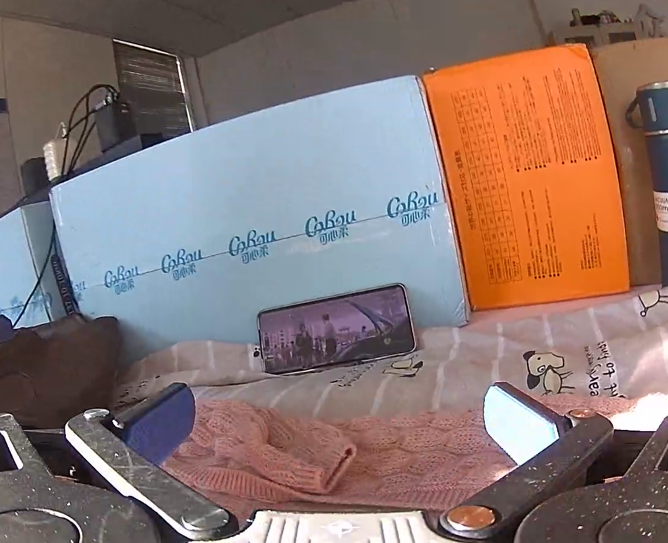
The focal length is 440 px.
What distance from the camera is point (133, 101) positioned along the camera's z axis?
3230mm

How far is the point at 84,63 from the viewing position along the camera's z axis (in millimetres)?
2681

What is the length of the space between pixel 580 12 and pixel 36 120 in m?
4.15

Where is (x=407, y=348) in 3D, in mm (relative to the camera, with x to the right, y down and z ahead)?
(70, 73, 424)

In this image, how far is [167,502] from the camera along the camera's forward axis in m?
0.06

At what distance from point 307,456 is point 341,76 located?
13.037ft

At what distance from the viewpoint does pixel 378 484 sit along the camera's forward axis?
0.701ft

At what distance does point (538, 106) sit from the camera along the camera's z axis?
0.41 m

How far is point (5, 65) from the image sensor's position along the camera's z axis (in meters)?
2.00

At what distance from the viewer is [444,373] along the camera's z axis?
12.87 inches

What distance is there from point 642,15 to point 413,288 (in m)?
4.09

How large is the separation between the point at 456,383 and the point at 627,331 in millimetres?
163

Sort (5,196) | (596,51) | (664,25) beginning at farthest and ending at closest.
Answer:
1. (664,25)
2. (5,196)
3. (596,51)

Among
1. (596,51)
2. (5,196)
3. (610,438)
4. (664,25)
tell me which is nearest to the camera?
(610,438)

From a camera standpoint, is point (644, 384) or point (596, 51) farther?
point (596, 51)

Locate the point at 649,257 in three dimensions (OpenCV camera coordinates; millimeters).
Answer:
(337, -16, 398)

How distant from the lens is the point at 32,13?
6.815ft

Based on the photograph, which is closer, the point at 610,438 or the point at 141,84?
the point at 610,438

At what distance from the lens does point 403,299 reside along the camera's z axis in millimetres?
441

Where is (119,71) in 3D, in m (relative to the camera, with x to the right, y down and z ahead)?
(-1.712, -1.600, 3.068)

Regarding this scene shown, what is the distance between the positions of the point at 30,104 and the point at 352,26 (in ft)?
8.99

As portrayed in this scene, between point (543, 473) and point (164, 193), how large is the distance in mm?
464

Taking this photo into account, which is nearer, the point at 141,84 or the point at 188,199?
the point at 188,199
